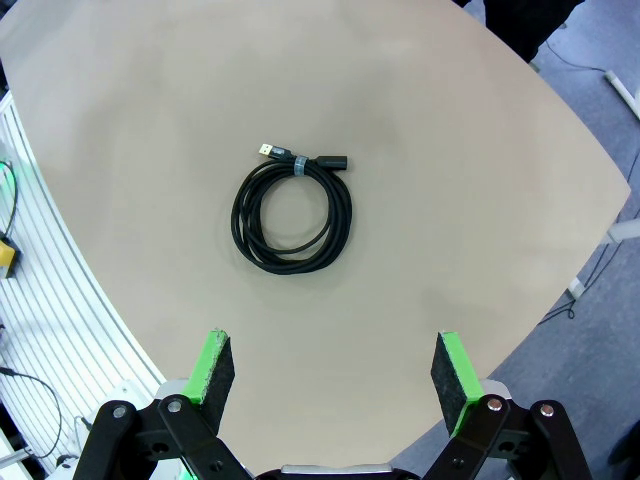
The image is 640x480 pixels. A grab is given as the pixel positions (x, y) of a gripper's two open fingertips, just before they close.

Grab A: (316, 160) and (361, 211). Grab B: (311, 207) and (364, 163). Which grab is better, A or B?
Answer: B

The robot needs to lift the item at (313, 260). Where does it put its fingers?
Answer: [[230, 201], [271, 208]]

